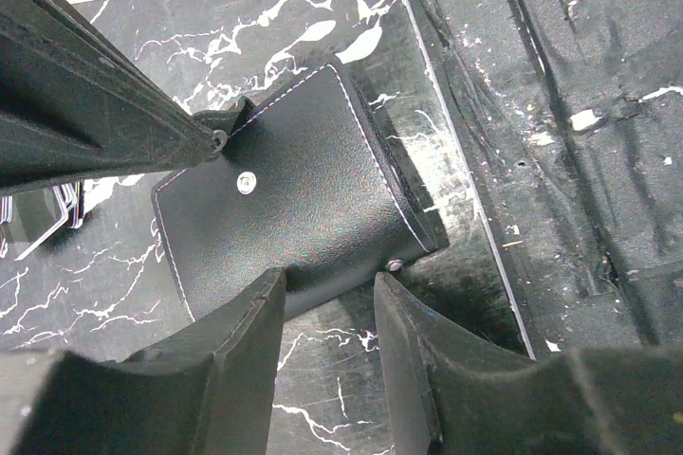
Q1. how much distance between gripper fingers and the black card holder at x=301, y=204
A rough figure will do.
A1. 3cm

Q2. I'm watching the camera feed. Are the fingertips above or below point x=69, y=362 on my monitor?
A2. above

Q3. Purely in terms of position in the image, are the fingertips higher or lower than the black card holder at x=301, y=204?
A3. lower

